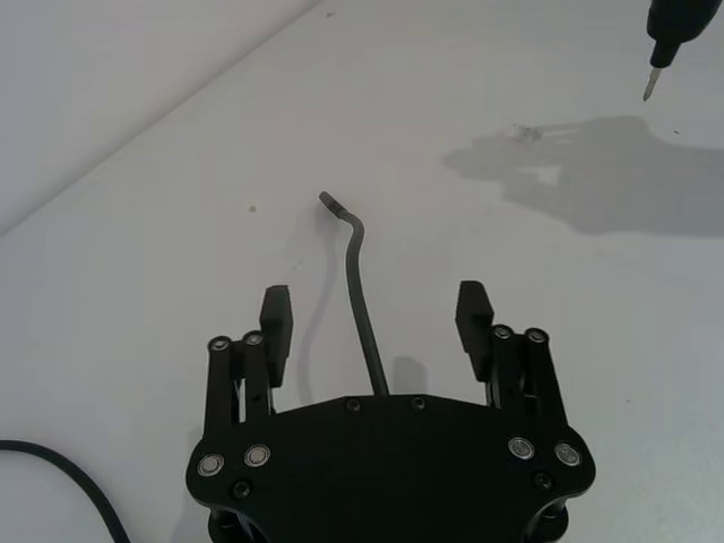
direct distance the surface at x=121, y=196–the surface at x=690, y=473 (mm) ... 374
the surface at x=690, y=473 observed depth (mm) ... 157
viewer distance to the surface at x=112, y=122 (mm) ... 375
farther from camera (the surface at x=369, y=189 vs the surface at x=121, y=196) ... surface at x=121, y=196
